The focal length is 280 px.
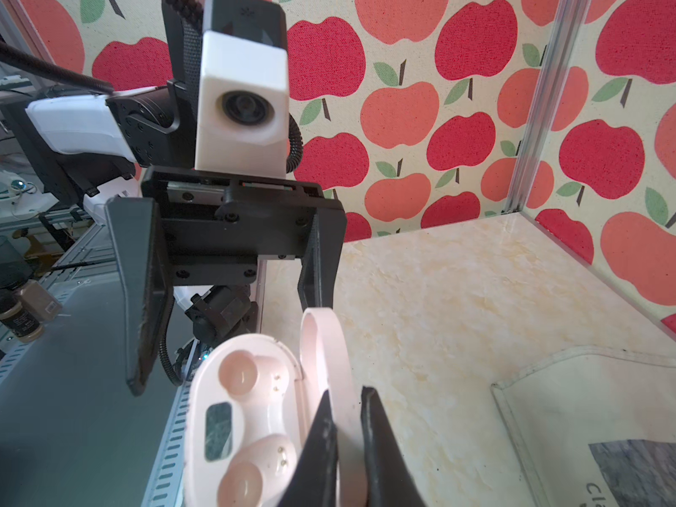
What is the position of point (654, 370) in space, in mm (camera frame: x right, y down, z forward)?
(406, 140, 355)

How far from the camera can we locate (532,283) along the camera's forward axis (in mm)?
588

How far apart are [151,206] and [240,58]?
0.234 ft

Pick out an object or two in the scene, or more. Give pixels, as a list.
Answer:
- lid (329, 352)
- case (241, 416)

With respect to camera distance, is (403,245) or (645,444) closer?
(645,444)

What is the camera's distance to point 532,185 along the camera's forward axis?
0.765 meters

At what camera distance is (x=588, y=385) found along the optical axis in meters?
0.335

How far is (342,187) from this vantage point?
72.9 cm

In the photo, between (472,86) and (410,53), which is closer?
(410,53)

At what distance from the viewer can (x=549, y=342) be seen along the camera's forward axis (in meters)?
0.487

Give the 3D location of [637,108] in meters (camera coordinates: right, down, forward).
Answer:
(0.552, -0.248, 0.495)

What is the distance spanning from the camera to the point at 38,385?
53.2 centimetres

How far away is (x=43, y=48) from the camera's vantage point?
510 millimetres

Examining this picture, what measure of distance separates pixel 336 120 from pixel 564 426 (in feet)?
2.032

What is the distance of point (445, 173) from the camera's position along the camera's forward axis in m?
0.752

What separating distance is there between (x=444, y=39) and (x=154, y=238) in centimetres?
67.4

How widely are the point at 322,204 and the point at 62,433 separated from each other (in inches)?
23.39
